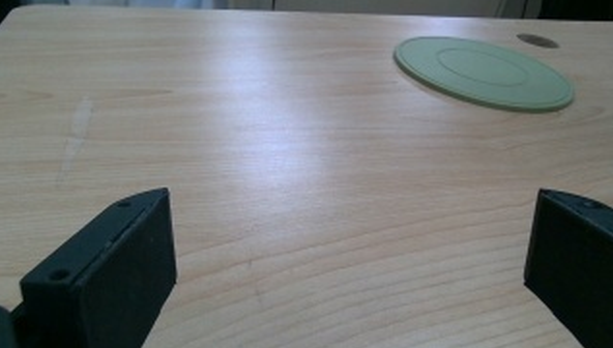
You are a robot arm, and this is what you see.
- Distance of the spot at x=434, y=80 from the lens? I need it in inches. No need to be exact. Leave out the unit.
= 14
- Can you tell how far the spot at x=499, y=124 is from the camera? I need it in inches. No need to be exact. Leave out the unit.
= 12
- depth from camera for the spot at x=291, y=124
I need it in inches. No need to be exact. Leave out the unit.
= 11
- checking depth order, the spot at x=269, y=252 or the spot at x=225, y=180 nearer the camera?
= spot at x=269, y=252
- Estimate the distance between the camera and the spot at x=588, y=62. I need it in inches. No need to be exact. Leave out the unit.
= 18
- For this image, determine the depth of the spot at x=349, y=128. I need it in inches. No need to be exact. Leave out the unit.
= 11
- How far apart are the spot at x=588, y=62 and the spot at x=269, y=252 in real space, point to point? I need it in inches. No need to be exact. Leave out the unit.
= 17
